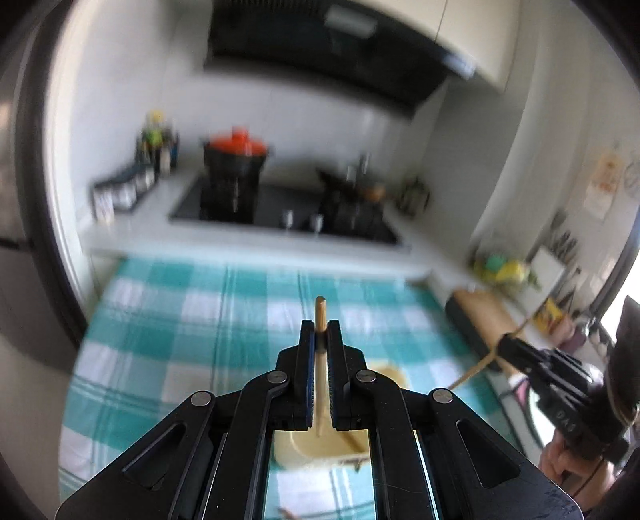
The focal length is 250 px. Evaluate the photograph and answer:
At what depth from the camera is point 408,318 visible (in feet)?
1.952

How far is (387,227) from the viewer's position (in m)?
0.916

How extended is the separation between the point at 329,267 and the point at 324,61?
720mm

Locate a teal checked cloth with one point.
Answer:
(180,320)

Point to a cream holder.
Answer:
(296,448)

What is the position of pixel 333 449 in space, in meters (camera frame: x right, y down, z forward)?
(0.021, 0.257, 0.275)

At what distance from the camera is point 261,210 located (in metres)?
0.728

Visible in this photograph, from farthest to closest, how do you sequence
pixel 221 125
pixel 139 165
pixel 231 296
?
1. pixel 221 125
2. pixel 139 165
3. pixel 231 296

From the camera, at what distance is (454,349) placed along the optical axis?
0.539 meters

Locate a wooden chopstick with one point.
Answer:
(320,312)

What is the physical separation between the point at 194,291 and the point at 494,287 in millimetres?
968

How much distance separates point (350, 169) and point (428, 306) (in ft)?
1.601

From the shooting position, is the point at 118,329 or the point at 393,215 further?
the point at 393,215

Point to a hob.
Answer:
(280, 208)

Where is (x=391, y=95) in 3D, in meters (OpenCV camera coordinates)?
(0.289, -0.673, 0.782)

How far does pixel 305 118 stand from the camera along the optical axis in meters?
0.893

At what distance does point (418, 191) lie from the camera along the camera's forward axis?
105.2 cm

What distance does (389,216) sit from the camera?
1041 millimetres

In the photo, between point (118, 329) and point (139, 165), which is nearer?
point (118, 329)

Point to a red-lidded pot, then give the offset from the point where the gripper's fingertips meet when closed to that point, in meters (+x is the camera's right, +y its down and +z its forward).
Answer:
(236, 160), offset (-0.233, -0.333, 0.504)

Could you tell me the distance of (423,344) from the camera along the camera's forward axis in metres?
0.531

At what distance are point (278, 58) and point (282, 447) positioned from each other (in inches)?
40.18
